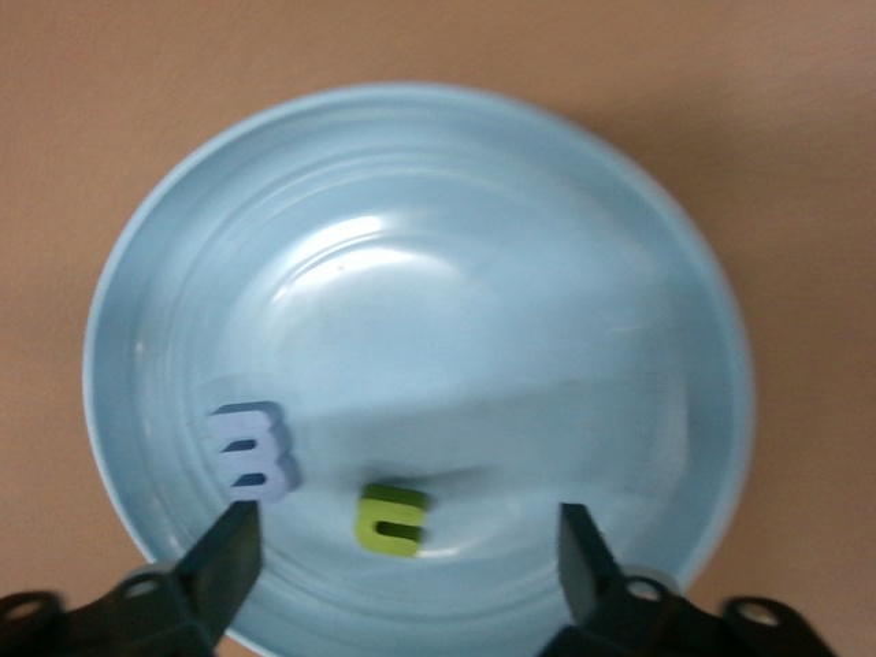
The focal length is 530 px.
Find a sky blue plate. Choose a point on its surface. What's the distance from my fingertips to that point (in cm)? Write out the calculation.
Where the fingertips would meet: pixel (409, 535), depth: about 16.4 cm
Sky blue plate: pixel (411, 247), depth: about 16.5 cm
Ahead = object depth - fingertip depth = 16.5 - 16.4 = 0.1 cm
Right of the fingertips: about 0.1 cm
Down from the fingertips: about -8.9 cm
Total distance = sqrt(ahead^2 + right^2 + down^2) = sqrt(0.1^2 + 0.1^2 + (-8.9)^2) = 8.9 cm
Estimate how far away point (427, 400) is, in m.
0.178
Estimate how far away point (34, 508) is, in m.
0.208
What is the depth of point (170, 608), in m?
0.099
